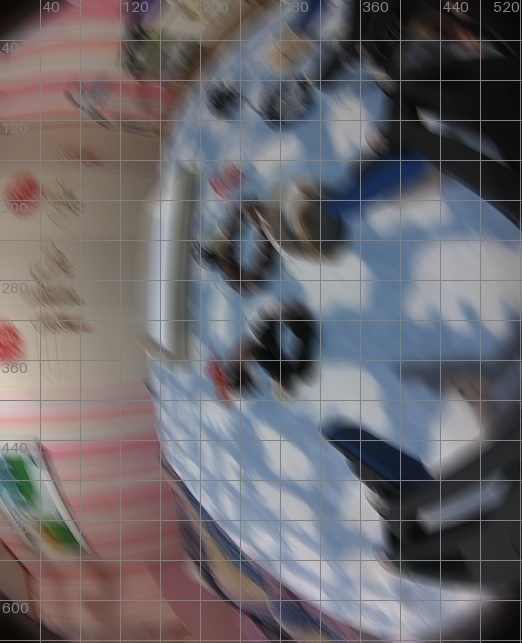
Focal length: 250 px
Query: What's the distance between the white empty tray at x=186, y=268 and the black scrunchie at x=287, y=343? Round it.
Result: 22 centimetres
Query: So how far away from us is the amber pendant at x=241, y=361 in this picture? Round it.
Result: Somewhere near 24 centimetres.
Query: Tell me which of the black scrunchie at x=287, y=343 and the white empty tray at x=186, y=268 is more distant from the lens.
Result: Farther: the white empty tray
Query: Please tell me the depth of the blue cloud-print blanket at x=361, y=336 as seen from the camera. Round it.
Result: About 15 centimetres.
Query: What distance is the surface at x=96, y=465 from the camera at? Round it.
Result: Roughly 141 centimetres from the viewpoint.
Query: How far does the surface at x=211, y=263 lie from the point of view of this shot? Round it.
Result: Maybe 30 centimetres.
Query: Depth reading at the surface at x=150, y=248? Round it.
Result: Depth: 53 centimetres.
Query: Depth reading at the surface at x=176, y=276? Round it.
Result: Estimated at 35 centimetres.
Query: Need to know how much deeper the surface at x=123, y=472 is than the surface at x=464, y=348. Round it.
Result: Depth difference is 145 centimetres.
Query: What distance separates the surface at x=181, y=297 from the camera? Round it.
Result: Its depth is about 36 centimetres.
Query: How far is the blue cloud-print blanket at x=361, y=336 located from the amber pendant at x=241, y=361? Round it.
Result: About 13 centimetres apart.
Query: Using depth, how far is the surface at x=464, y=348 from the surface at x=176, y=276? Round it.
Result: They're about 35 centimetres apart.
